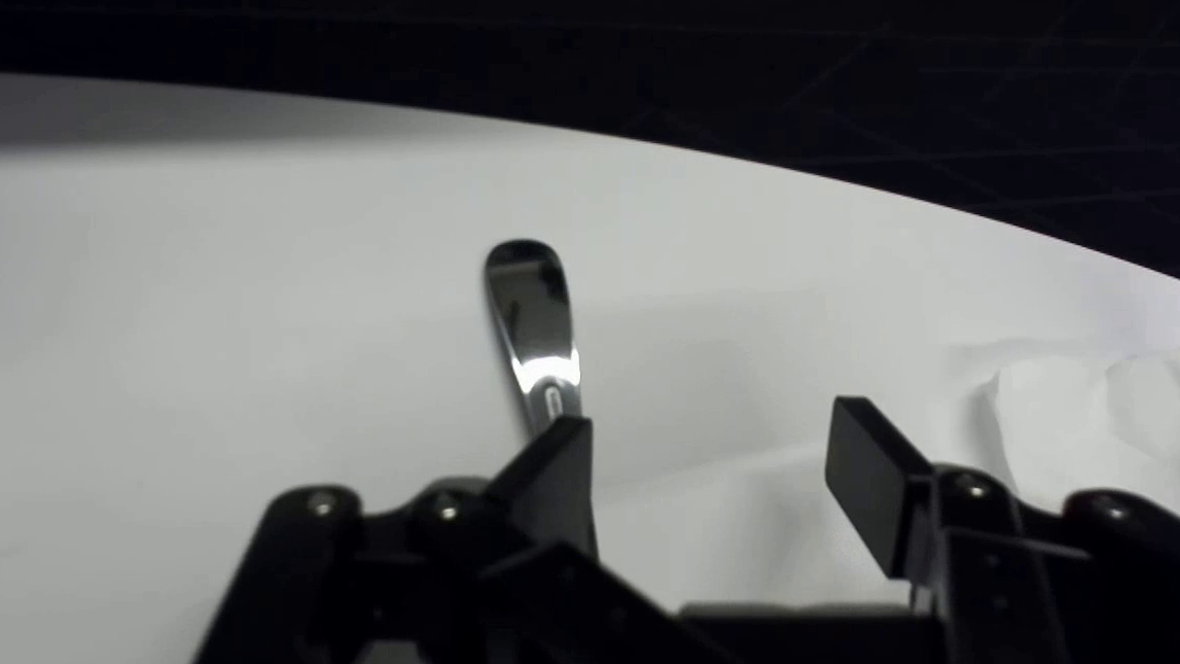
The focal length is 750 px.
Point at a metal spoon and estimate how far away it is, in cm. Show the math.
Position in the image: (525, 271)
Edge pixels: (503, 343), (571, 326)
Size in pixels = √((571 − 503)² + (343 − 326)²) = 70 px
True size ≈ 1.7 cm
Depth = focal length × true size / size in pixels = 750 × 1.7 / 70 = 18.2 cm
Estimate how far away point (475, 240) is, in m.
0.182
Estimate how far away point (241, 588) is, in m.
0.098
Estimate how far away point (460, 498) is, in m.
0.120
